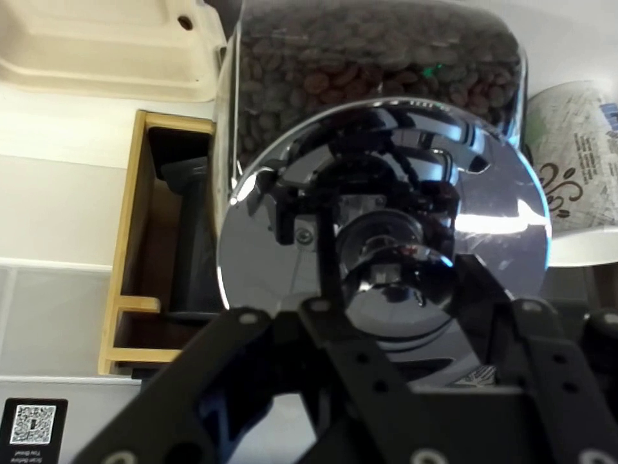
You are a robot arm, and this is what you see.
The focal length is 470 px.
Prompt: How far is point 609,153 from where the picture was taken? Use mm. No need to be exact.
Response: 294 millimeters

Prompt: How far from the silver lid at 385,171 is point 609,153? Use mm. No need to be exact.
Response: 198 millimeters

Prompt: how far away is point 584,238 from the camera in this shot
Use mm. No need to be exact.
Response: 286 millimeters

